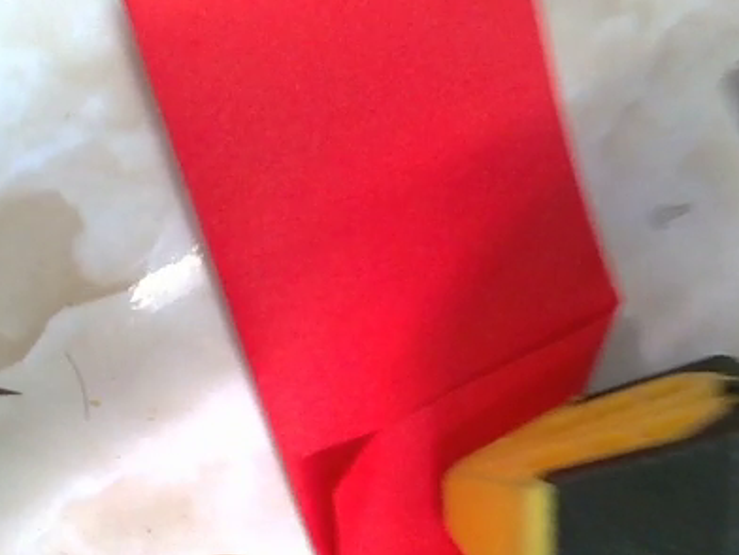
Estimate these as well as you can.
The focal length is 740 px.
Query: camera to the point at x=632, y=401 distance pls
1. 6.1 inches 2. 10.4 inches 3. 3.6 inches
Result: 1
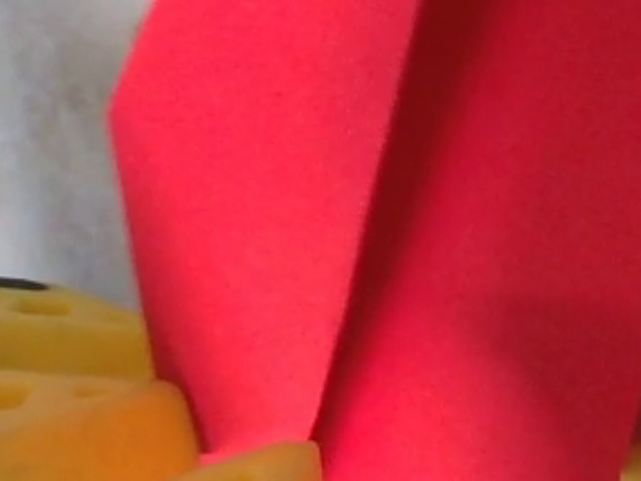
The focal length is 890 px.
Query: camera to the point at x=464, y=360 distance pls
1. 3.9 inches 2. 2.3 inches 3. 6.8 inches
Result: 1
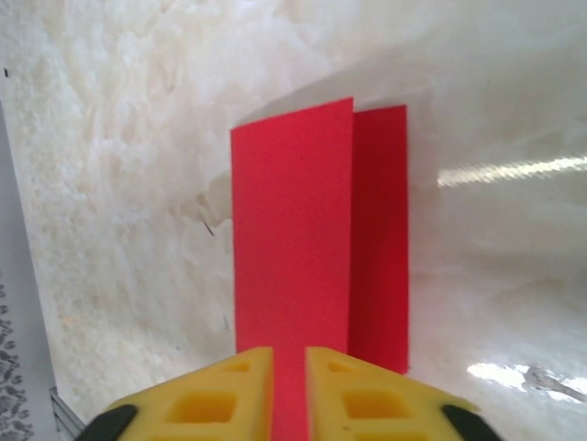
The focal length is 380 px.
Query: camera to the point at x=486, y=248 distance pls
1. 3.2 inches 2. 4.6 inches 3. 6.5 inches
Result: 2
